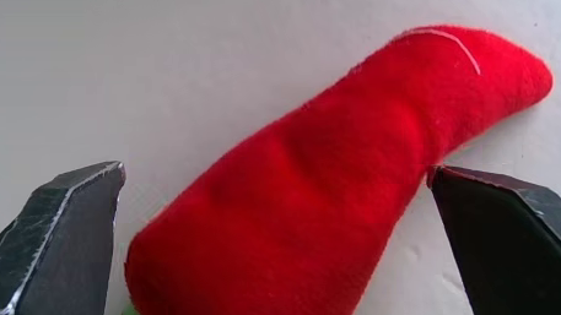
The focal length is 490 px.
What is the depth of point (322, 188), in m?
0.10
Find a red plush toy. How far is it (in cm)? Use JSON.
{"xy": [327, 197], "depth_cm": 10.2}
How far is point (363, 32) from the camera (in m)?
0.15
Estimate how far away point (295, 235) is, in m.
0.10
